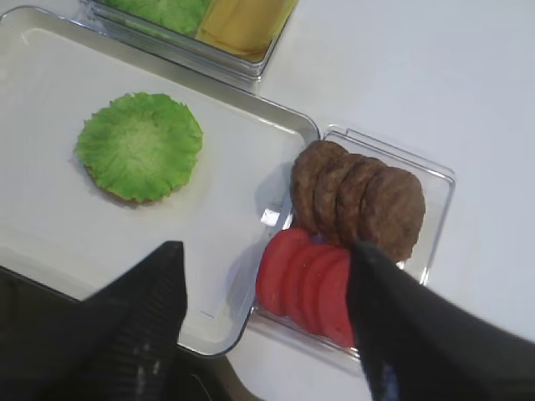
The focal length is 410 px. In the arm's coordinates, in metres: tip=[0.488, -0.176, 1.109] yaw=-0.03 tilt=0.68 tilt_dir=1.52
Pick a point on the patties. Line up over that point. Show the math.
Patties: at (359, 200)
Spot straight below the gripper: (262, 298)
Offset right in the picture: about 0.085 m
Offset up in the picture: about 0.086 m
Picture right, in the arm's axes = (cos(yaw), sin(yaw)) = (cos(-0.03), sin(-0.03)) = (1.000, -0.030)
Picture up, in the arm's axes = (-sin(yaw), cos(yaw)) = (0.030, 1.000)
Move = offset right * picture right + offset up * picture up = 0.085 * (1.000, -0.030) + 0.086 * (0.030, 1.000) = (0.088, 0.083) m
Goal = tip + move = (0.488, -0.176) + (0.088, 0.083) = (0.576, -0.093) m
Length of the move = sqrt(0.088^2 + 0.083^2) = 0.121 m
Lined up to begin with (within 0.02 m)? 0.121 >= 0.02, so no
